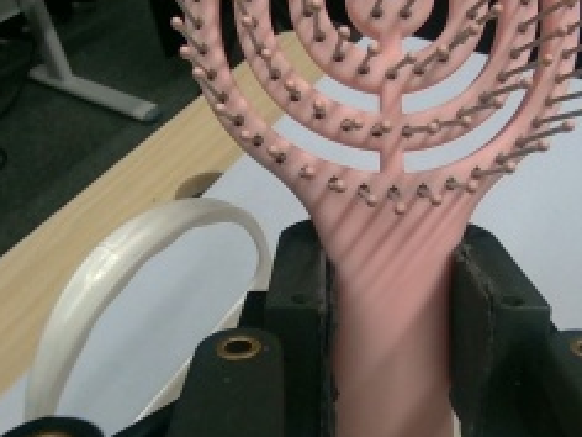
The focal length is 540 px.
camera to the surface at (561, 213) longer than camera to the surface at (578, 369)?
yes
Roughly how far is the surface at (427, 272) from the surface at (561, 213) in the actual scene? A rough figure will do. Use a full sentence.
Measured point to point, the surface at (427, 272) and the surface at (561, 213) are 29 centimetres apart.
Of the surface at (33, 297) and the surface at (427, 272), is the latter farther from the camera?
no
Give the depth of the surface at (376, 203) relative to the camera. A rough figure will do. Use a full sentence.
Along the camera's viewing axis, the surface at (376, 203) is 9 centimetres out.
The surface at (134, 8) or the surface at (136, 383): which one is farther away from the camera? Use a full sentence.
Of the surface at (134, 8) and the surface at (136, 383), the one with the larger depth is the surface at (134, 8).
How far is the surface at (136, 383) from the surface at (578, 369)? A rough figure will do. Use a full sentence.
The 3D distance between the surface at (136, 383) and the surface at (578, 369) comes to 25 centimetres.
